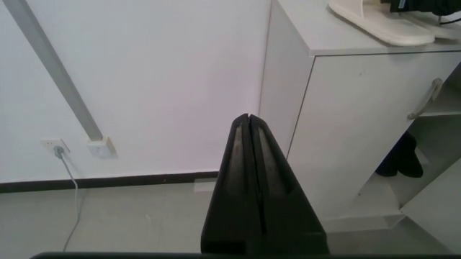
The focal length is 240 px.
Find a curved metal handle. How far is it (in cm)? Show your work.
Pixel: (437, 83)
Endpoints: (413, 118), (441, 80)
Size in pixels = sqrt((441 - 413)^2 + (118 - 80)^2) = 47 px
Actual size ≈ 8.1 cm
Distance from the camera = focal length * actual size / size in pixels = 240 * 8.1 / 47 = 41.4 cm
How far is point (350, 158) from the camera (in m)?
0.537
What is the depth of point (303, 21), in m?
0.394
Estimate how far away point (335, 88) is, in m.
0.374
